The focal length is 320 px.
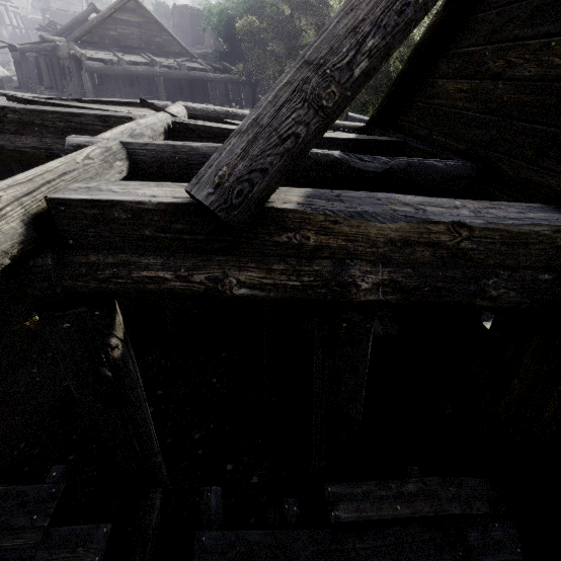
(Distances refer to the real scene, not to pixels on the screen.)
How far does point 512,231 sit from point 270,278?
191 centimetres

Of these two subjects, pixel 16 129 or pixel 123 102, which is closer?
pixel 16 129

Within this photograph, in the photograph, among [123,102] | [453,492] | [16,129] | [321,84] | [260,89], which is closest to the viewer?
[321,84]

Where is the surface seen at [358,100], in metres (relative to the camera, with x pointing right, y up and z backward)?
(3.33, 7.51, -13.62)

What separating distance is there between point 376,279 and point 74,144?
11.3ft

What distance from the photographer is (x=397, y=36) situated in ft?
7.10

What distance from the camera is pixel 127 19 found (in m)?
22.7

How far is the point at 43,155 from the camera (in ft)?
18.5

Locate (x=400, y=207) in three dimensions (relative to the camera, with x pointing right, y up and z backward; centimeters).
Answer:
(94, 57, -248)

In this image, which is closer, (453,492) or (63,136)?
(453,492)

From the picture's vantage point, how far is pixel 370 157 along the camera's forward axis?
393 cm

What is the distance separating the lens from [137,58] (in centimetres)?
2259

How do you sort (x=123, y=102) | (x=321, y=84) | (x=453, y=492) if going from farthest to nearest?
(x=123, y=102) > (x=453, y=492) > (x=321, y=84)

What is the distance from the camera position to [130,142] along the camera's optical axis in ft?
12.0

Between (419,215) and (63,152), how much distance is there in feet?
19.3

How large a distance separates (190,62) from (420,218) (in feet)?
97.4

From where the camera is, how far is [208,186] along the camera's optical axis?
198cm

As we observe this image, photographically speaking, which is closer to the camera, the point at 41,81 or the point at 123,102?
the point at 123,102

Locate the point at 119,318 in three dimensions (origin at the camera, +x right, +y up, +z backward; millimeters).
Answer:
(-1441, -346, -2992)

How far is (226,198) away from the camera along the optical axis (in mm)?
1991

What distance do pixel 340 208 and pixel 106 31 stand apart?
1106 inches

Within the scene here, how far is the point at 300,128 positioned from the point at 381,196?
0.94 meters

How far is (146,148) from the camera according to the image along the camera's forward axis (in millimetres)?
3645
